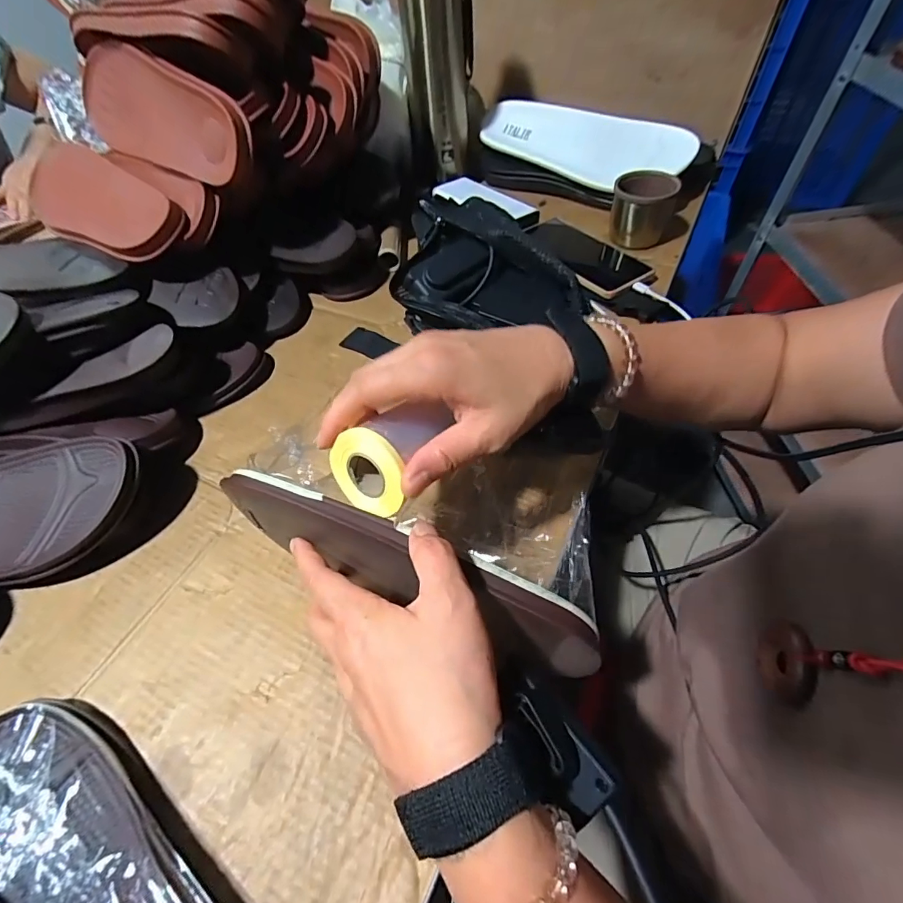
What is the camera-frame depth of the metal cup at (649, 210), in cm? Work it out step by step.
Edges: (644, 170), (644, 250)
Actual span across the view ≈ 9.7 cm
Apparent span = 250 - 170 = 80 px
Focal length ≈ 450 px
Distance from the camera = focal length * actual span / apparent span = 450 * 9.7 / 80 = 54.6 cm
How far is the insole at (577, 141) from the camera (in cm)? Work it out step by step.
Edges: (480, 130), (688, 166)
Actual span across the view ≈ 28.0 cm
Apparent span = sqrt((688 - 480)^2 + (166 - 130)^2) = 211 px
Distance from the camera = focal length * actual span / apparent span = 450 * 28.0 / 211 = 59.7 cm
